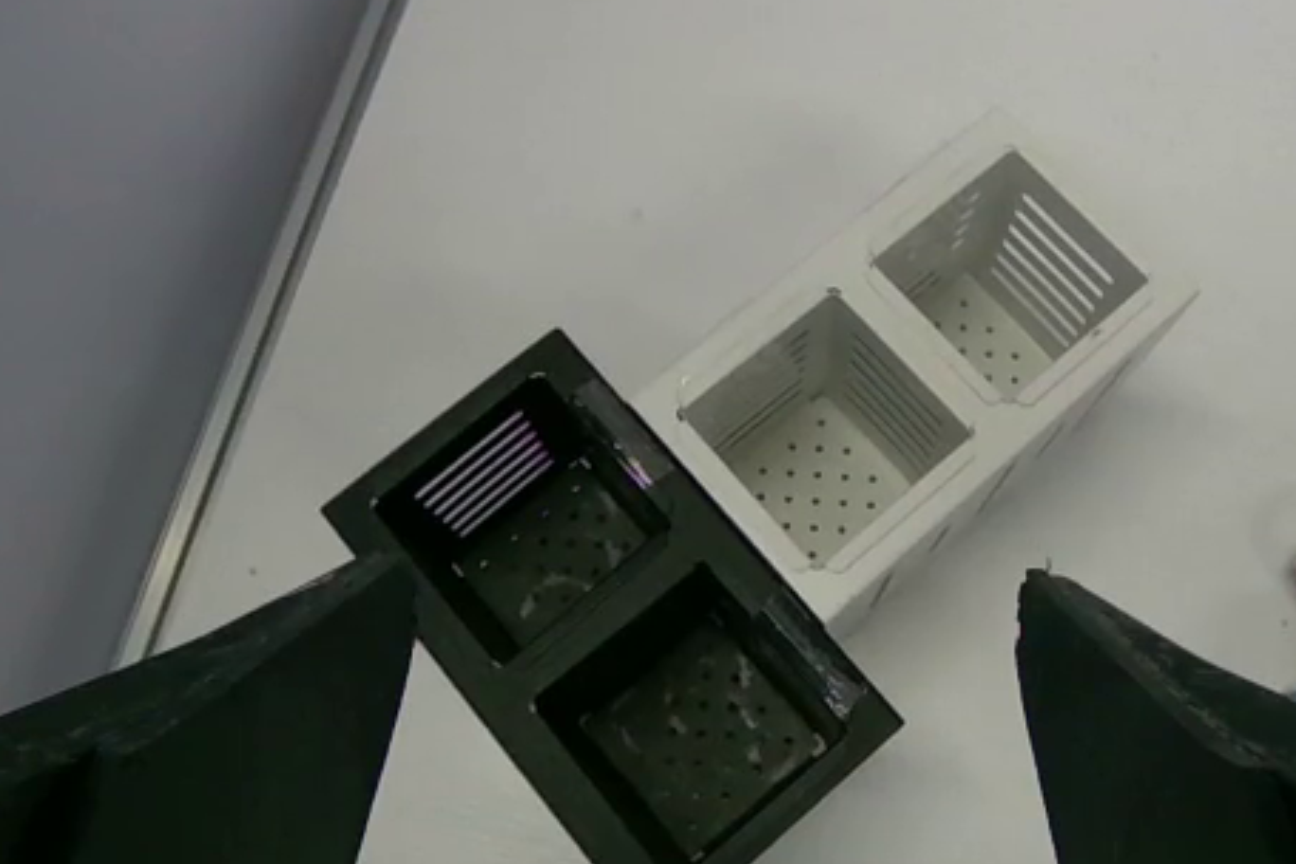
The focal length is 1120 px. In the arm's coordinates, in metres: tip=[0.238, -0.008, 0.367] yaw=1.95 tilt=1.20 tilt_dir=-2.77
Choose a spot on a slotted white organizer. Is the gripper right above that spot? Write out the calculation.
Slotted white organizer: pixel (925, 370)
Spot straight below the gripper: (724, 758)
Error right in the image ≈ 0.070 m
Error up in the image ≈ 0.127 m
Image right, in the arm's axes = (cos(yaw), sin(yaw)) = (cos(1.95), sin(1.95)) = (-0.370, 0.929)
Image up, in the arm's axes = (-sin(yaw), cos(yaw)) = (-0.929, -0.370)
Move = error right * image right + error up * image up = 0.070 * (-0.370, 0.929) + 0.127 * (-0.929, -0.370) = (-0.144, 0.018) m
New position = tip + move = (0.238, -0.008) + (-0.144, 0.018) = (0.094, 0.010) m
Distance to move = sqrt((-0.144)^2 + 0.018^2) = 0.145 m
Lined up (within 0.02 m)? 0.145 >= 0.02, so no
